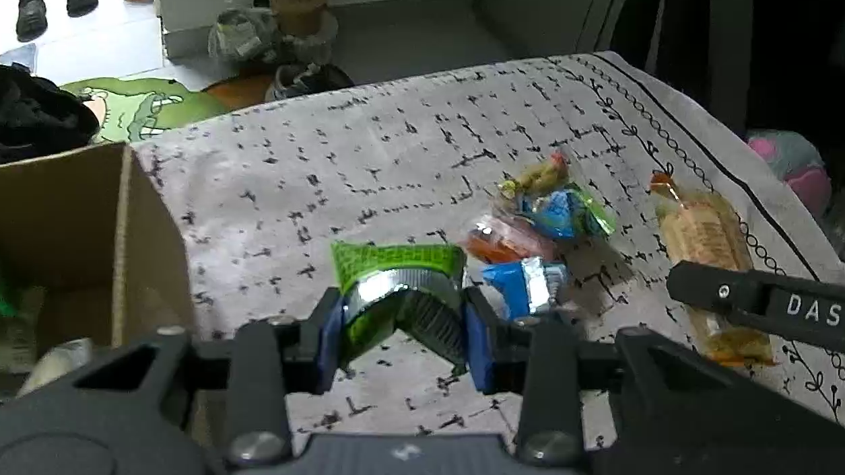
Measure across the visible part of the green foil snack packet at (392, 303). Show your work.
Physical span ~ 3.1 cm
Opposite edges: (344, 303), (460, 303)
Span in the image = 460 - 344 = 116 px
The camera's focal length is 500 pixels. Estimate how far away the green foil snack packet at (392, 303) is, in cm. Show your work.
Distance from the camera = focal length * physical span / span in the image = 500 * 3.1 / 116 = 13.4 cm
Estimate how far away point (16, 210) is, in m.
0.196
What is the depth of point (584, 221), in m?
0.269
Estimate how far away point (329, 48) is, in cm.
119.6
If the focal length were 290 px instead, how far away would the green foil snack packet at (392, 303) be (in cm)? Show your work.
Distance from the camera = focal length * physical span / span in the image = 290 * 3.1 / 116 = 7.8 cm
